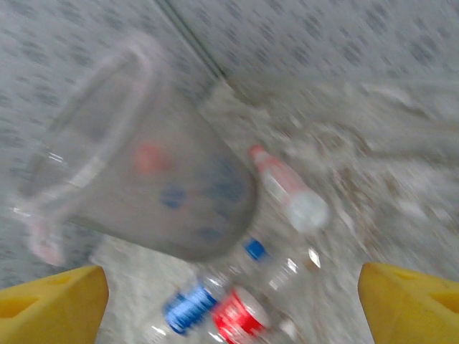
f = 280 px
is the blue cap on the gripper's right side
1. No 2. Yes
2

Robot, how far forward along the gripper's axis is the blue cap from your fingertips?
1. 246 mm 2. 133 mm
1

